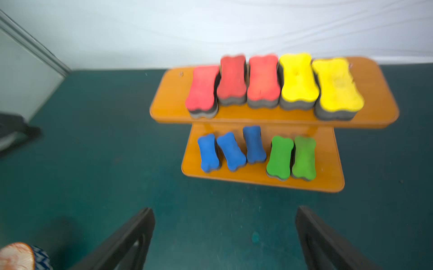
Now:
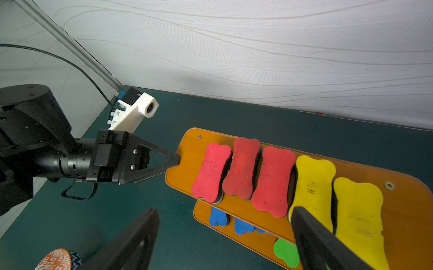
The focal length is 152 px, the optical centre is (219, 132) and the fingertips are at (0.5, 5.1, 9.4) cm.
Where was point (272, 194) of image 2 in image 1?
[265, 85]
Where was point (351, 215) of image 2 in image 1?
[330, 78]
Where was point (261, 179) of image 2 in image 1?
[252, 78]
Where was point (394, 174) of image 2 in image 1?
[351, 57]
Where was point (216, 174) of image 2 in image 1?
[209, 86]
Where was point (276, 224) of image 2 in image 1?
[272, 114]
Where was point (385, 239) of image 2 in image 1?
[355, 84]
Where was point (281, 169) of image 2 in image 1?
[267, 67]
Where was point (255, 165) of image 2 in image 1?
[245, 71]
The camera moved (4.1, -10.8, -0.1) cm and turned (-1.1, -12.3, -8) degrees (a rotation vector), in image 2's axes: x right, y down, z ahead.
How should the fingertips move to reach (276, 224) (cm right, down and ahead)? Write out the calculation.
Same point in image 1: (272, 114)
Lens distortion: small
With the camera's turn undone = (272, 114) rotated by (1.1, 12.3, 8) degrees = (315, 120)
Parallax in y = 120 - 224 = -104 px
Pixels from centre = 120 - 132 = -12 px
Depth = (focal length * move down - pixels from centre * move ahead) / parallax = (152 * (-10.8) - (-12) * (-0.1)) / (-104) = (-1641.6 - 1.2) / (-104) = -1642.8 / (-104) = 15.8 cm
Right of the camera ≈ 6.0 cm
Down from the camera ≈ 9.0 cm
Offset = (right, down, depth) - fingertips = (6.0, 9.0, 15.8) - (0.5, 5.1, 9.4) = (5.5, 3.9, 6.4) cm
If I closed now, would that point be between the fingertips? no
